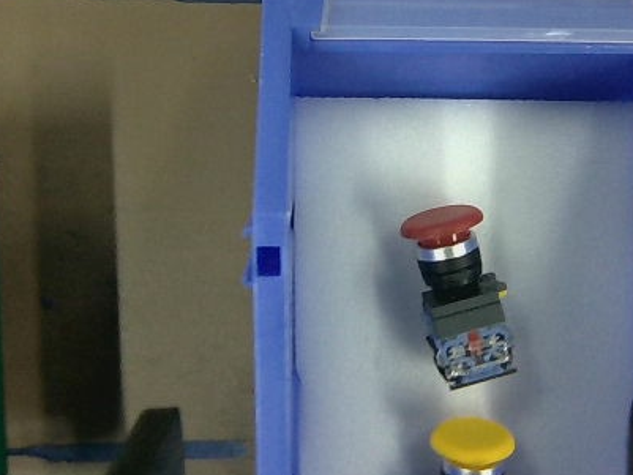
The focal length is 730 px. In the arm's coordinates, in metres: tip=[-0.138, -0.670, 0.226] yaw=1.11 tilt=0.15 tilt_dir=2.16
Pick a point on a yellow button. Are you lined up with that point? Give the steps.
Yellow button: pixel (472, 442)
Spot straight below the gripper: (343, 281)
Offset right in the image ≈ 0.058 m
Offset up in the image ≈ -0.075 m
Image right, in the arm's axes = (cos(yaw), sin(yaw)) = (cos(1.11), sin(1.11)) = (0.445, 0.896)
Image up, in the arm's axes = (-sin(yaw), cos(yaw)) = (-0.896, 0.445)
Move = offset right * image right + offset up * image up = 0.058 * (0.445, 0.896) + (-0.075) * (-0.896, 0.445) = (0.093, 0.019) m
Goal = tip + move = (-0.138, -0.670) + (0.093, 0.019) = (-0.045, -0.651) m
Distance to move = sqrt(0.093^2 + 0.019^2) = 0.095 m
Lined up (within 0.02 m)? 0.095 >= 0.02, so no
